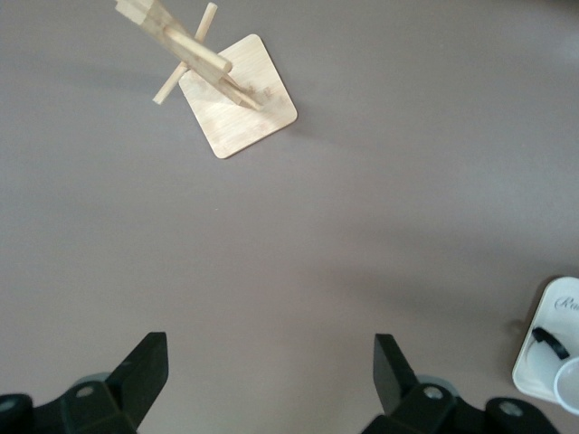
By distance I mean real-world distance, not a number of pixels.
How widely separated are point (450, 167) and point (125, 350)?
2.290 feet

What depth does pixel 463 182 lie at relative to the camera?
59.3 cm

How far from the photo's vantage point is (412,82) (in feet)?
1.905

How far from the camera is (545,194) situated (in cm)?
58.3

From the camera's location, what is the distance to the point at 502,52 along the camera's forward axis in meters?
0.562

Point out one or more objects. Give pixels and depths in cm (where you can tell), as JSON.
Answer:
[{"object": "cup", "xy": [568, 384]}, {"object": "tray", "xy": [555, 318], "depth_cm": 60.3}, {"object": "table", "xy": [270, 348], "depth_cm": 66.0}]

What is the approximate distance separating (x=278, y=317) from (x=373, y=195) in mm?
282

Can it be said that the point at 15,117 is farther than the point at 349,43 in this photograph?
Yes

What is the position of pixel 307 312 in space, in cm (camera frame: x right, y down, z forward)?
(2.7, 16.9, 64.5)

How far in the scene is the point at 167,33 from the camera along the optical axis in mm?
302

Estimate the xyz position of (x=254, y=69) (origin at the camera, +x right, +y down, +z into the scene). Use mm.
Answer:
(-64, -258, 594)

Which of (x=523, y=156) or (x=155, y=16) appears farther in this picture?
(x=523, y=156)

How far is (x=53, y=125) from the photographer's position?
0.647 metres

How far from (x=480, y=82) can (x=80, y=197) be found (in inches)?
29.12

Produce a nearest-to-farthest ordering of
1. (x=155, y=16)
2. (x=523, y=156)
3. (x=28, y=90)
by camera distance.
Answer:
(x=155, y=16), (x=523, y=156), (x=28, y=90)

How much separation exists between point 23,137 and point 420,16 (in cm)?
74.1

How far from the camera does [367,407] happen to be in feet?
2.153

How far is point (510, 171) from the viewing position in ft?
1.914
